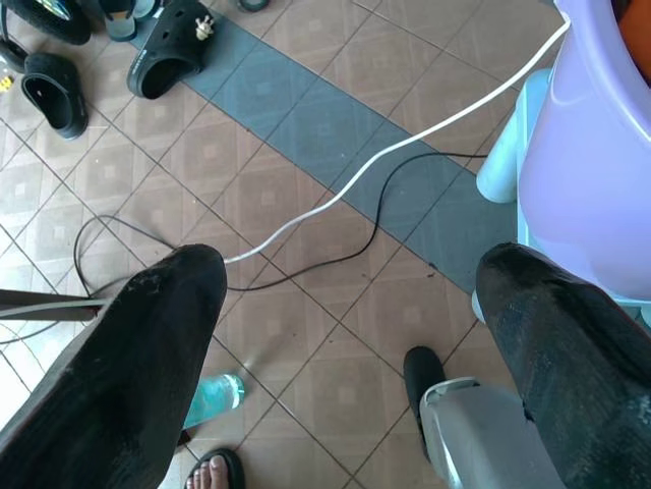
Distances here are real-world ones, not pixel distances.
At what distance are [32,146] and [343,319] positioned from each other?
971 millimetres

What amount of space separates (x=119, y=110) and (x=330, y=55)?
22.01 inches

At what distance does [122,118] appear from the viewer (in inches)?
41.48

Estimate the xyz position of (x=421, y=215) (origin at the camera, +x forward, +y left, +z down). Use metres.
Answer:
(0.823, -0.186, -0.051)

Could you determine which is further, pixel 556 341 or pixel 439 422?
pixel 439 422

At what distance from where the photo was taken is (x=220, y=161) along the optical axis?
961 mm

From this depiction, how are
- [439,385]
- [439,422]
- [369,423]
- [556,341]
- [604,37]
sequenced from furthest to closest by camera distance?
[369,423] > [439,385] > [439,422] > [604,37] > [556,341]

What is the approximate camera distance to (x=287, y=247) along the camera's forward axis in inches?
34.64

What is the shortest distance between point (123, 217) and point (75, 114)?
31.5 cm

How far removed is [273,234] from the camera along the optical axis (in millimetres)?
892

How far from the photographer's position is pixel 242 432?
82.3 cm

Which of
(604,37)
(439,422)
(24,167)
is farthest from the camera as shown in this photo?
(24,167)

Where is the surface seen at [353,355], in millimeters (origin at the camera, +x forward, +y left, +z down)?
(800, -50, 220)

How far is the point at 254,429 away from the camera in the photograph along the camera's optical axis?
2.686ft

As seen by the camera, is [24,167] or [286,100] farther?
[24,167]

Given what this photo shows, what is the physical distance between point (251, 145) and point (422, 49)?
0.432m

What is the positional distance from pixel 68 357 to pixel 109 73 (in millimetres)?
1251

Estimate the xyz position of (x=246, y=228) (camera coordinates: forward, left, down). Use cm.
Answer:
(91.1, 17.8, -2.7)

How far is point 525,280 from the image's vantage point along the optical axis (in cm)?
7.9

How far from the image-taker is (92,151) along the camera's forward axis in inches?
41.70

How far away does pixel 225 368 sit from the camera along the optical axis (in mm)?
861

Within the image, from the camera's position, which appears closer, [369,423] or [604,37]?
[604,37]

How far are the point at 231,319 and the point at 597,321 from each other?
0.863m
